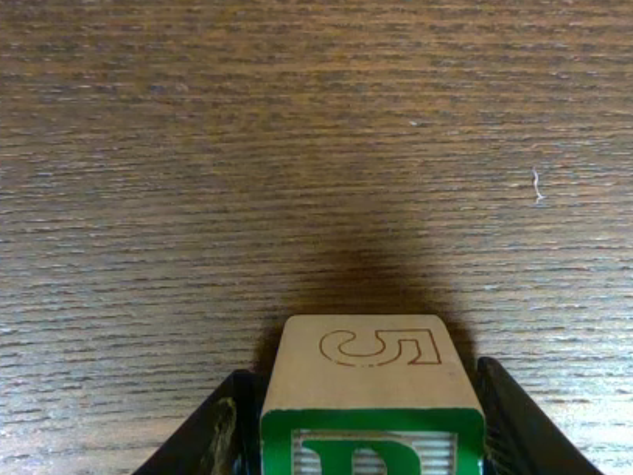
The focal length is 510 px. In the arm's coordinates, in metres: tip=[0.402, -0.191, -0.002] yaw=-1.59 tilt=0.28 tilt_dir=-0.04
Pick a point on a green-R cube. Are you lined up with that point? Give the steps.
Green-R cube: at (370, 357)
Going straight down, the gripper lands at: (346, 396)
Gap right in the picture ≈ 0.004 m
Gap up in the picture ≈ 0.012 m
Picture right, in the arm's axes = (cos(yaw), sin(yaw)) = (cos(-1.59), sin(-1.59)) = (-0.019, -1.000)
Picture up, in the arm's axes = (-sin(yaw), cos(yaw)) = (1.000, -0.019)
Move = gap right · picture right + gap up · picture up = 0.004 · (-0.019, -1.000) + 0.012 · (1.000, -0.019) = (0.012, -0.004) m
New position = tip + move = (0.402, -0.191) + (0.012, -0.004) = (0.414, -0.195) m
Distance to move = √(0.012² + (-0.004)²) = 0.013 m
Lined up (within 0.02 m)? 0.013 < 0.02, so yes
